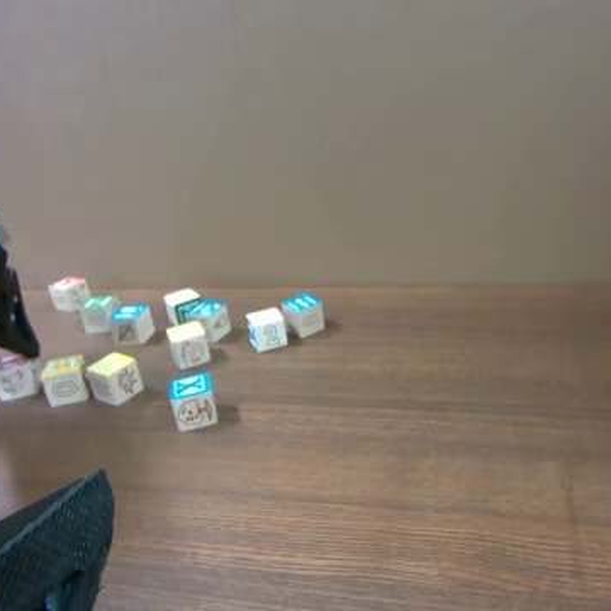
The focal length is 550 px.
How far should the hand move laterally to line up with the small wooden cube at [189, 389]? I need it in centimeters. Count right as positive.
-14.6
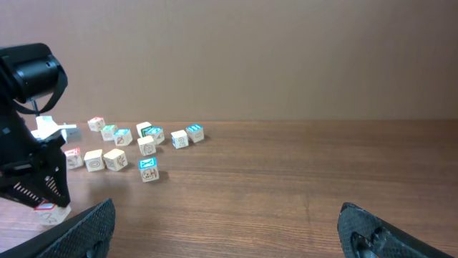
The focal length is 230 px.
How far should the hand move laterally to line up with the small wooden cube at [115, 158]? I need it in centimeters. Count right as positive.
-21.7
